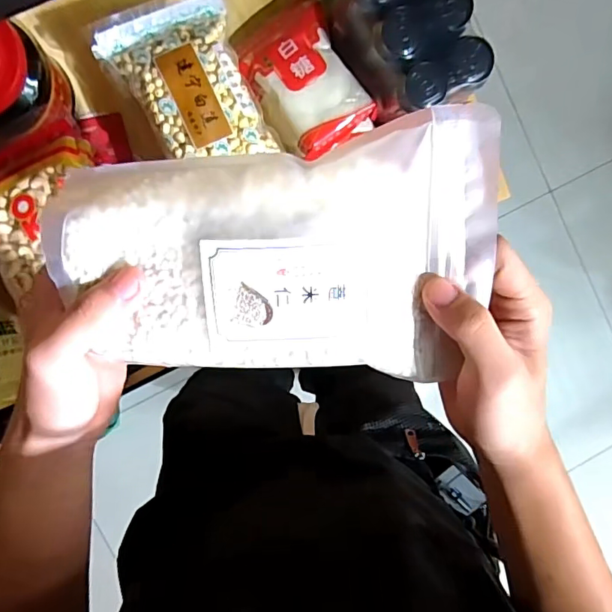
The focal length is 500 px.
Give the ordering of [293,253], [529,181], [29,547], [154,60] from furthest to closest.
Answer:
[529,181] > [154,60] > [29,547] > [293,253]

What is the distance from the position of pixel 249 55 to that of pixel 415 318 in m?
0.53

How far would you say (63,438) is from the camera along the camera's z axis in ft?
0.87

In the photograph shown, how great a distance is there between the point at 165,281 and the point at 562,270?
4.370 feet

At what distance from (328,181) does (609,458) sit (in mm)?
1563

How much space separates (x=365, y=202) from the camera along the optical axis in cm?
24.3

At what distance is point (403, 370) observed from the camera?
27.3 centimetres

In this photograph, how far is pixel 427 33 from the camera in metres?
0.60

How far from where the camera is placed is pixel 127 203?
0.23 meters

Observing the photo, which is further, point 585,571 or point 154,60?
point 154,60

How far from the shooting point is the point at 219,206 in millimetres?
239

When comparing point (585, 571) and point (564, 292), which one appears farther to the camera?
point (564, 292)

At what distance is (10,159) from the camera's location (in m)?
0.52

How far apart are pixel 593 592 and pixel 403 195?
0.26 m

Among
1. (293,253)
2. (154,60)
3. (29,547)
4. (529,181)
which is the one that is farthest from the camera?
(529,181)

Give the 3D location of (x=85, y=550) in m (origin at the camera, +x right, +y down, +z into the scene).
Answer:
(-0.141, 0.156, 0.318)

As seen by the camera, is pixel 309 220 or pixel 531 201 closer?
pixel 309 220

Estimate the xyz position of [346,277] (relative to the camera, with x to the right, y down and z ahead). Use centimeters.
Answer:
(1.9, -1.4, 23.5)

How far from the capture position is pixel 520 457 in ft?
0.89

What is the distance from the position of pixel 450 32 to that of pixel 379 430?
1.561 feet

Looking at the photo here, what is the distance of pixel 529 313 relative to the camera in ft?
0.84

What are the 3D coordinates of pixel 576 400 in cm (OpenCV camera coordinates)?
(77.1, 26.8, 141.4)

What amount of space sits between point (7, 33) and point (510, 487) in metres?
0.60
